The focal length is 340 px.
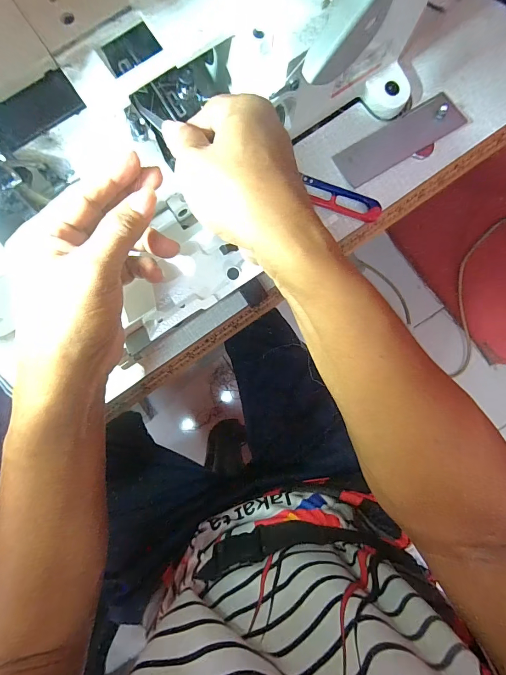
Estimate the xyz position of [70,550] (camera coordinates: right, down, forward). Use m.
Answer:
(-0.125, 0.146, 0.235)

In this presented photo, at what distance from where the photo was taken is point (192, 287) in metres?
0.258

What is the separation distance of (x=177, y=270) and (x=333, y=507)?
31.6cm

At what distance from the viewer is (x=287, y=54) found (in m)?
0.229

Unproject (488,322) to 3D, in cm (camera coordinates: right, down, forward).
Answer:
(65.7, -4.3, 95.8)

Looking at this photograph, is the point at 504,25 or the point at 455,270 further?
the point at 455,270

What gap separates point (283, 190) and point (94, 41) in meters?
0.168

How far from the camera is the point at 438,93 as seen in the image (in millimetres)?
329

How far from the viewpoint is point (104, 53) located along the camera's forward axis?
23.2cm

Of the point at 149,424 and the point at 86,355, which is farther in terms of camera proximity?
the point at 149,424

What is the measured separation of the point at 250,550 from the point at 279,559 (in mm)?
44

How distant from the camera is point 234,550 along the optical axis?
13.91 inches

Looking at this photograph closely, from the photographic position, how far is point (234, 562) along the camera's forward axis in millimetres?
341

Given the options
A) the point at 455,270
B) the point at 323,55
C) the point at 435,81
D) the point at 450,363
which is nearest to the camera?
the point at 323,55

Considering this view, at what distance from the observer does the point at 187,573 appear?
1.269ft

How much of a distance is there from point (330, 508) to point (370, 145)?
0.383 metres

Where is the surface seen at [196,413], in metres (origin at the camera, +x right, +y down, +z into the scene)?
(-0.168, 0.225, 1.018)

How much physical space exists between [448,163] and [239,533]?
429 millimetres

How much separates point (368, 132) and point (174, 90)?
18.4 centimetres

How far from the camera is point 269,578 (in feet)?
0.987

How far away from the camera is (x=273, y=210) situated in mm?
176

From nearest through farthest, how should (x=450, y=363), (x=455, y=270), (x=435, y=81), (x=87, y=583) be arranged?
1. (x=87, y=583)
2. (x=435, y=81)
3. (x=455, y=270)
4. (x=450, y=363)

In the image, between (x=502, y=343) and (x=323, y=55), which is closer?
(x=323, y=55)
